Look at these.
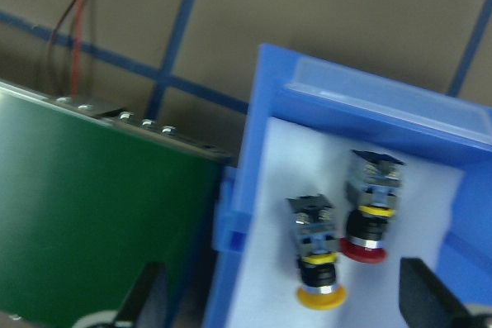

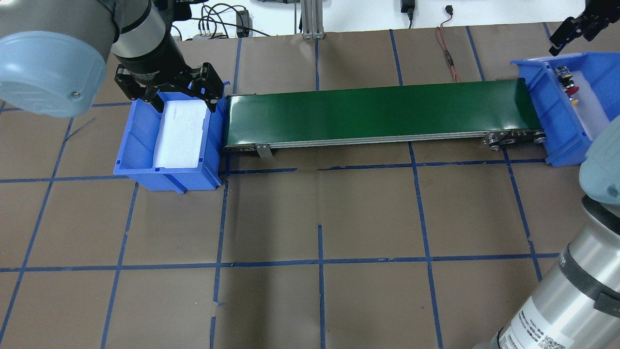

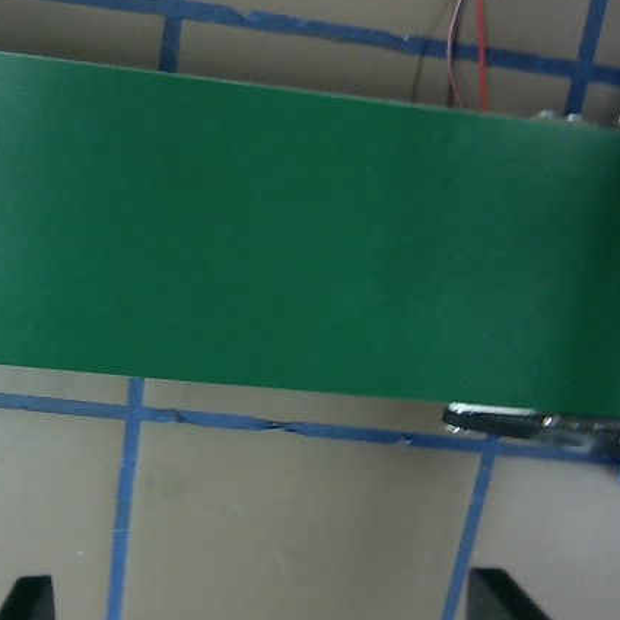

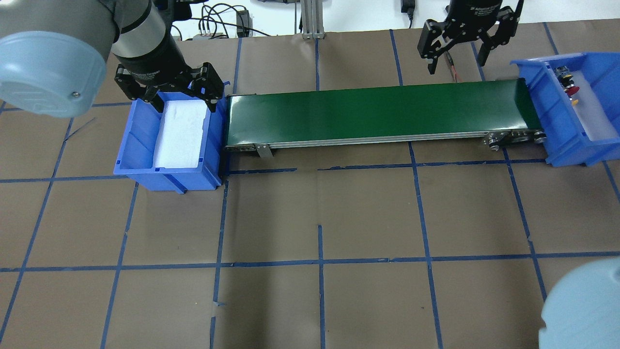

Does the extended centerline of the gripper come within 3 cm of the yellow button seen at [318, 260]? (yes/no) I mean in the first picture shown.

no

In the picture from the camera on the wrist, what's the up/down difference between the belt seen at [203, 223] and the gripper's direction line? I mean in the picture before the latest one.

up 10.0 cm

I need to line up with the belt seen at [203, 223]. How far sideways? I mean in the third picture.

left 1.4 cm

